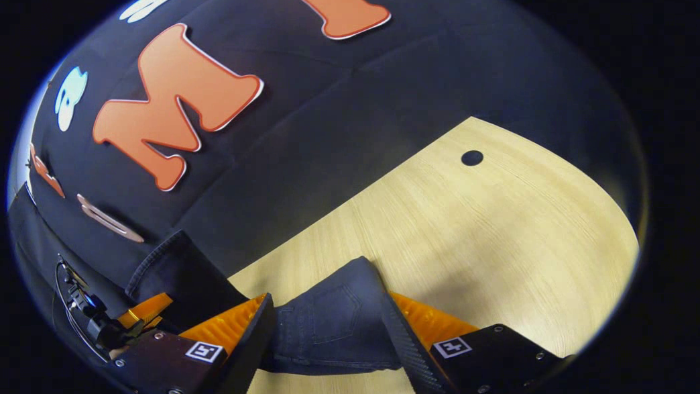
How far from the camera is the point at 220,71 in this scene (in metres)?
0.257

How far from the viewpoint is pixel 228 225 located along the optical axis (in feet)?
1.573

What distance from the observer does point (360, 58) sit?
33.5cm

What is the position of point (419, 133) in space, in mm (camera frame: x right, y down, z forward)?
(180, -183, 505)

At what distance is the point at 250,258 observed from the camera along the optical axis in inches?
23.05

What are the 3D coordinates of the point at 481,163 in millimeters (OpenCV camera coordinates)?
(298, -88, 414)

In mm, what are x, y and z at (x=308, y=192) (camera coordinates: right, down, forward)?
(-99, -11, 503)

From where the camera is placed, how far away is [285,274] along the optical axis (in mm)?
497

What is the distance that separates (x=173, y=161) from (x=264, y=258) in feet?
1.384

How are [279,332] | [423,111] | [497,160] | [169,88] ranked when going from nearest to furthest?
[169,88], [279,332], [497,160], [423,111]

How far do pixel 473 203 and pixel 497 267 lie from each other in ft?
0.499

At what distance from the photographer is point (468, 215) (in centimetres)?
34.9

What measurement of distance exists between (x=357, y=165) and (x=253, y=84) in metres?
0.306

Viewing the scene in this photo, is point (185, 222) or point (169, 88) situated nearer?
point (169, 88)

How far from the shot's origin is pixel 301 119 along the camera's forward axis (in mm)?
380

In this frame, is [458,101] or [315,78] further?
[458,101]

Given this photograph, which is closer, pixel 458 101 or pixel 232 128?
pixel 232 128

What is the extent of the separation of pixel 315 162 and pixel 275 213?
181 millimetres

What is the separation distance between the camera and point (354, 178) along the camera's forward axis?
1.721 ft

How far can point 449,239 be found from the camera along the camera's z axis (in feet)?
1.108

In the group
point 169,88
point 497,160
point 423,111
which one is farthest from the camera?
point 423,111

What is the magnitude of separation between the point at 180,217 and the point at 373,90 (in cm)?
56.2

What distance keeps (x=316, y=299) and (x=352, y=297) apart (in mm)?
83
